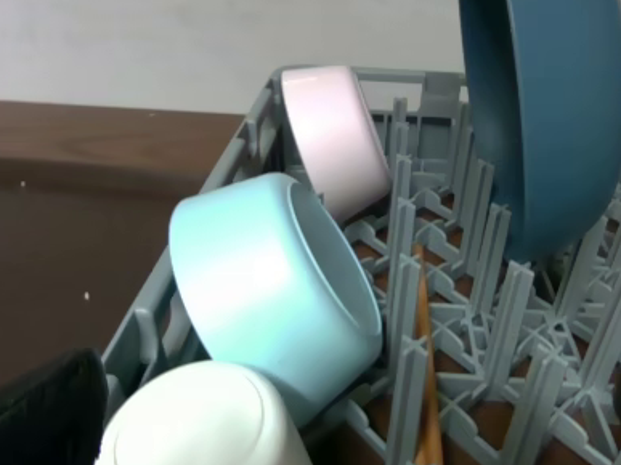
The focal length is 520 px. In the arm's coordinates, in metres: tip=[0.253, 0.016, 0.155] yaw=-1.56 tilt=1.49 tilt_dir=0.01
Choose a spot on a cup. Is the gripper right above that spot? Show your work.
Cup: pixel (206, 433)
Going straight down, the gripper lands: below the picture
Gap right in the picture ≈ -0.042 m
Gap up in the picture ≈ 0.031 m
Picture right, in the arm's axes = (cos(yaw), sin(yaw)) = (cos(-1.56), sin(-1.56)) = (0.011, -1.000)
Picture up, in the arm's axes = (-sin(yaw), cos(yaw)) = (1.000, 0.011)
Move = gap right · picture right + gap up · picture up = -0.042 · (0.011, -1.000) + 0.031 · (1.000, 0.011) = (0.031, 0.042) m
New position = tip + move = (0.253, 0.016) + (0.031, 0.042) = (0.284, 0.058) m
Length of the move = √(0.031² + 0.042²) = 0.052 m
Lined up (within 0.02 m)? 0.052 ≥ 0.02, so no
